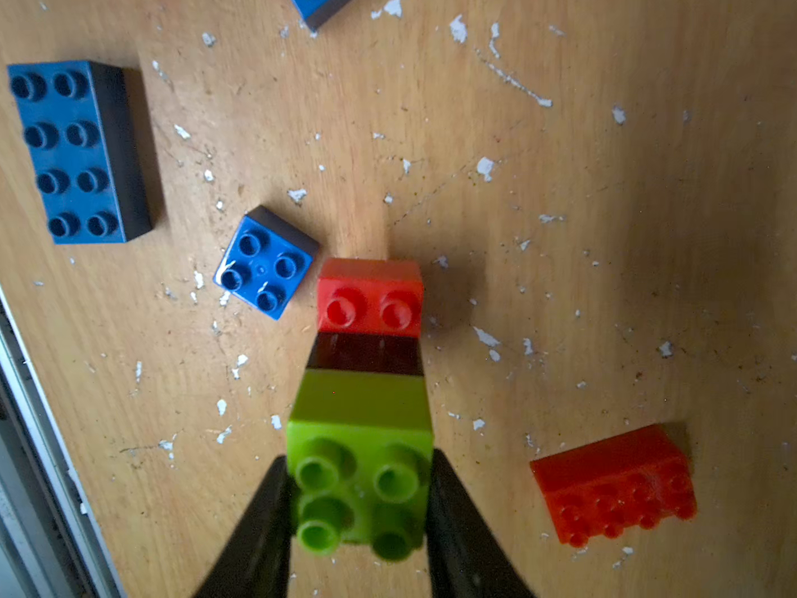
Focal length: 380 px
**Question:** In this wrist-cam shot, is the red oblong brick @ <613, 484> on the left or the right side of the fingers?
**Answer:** I'd say right.

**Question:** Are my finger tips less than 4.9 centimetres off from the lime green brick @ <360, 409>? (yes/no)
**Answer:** yes

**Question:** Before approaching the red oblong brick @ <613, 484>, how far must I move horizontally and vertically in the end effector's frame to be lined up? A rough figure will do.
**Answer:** Move the gripper 0.12 metres to the right and 0.08 metres down.

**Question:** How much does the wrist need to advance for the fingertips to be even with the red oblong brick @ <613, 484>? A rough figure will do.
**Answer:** 0.05 metres along the approach axis.

